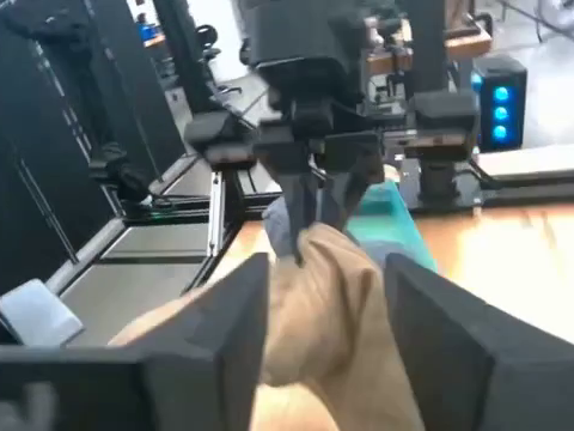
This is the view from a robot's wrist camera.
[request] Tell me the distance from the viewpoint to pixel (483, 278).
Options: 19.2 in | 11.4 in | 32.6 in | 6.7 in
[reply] 19.2 in
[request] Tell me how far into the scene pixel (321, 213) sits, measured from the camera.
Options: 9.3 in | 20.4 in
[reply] 9.3 in
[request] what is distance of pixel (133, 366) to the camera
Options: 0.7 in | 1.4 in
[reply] 1.4 in
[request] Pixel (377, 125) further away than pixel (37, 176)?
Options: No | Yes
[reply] No
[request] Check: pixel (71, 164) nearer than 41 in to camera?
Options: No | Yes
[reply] No
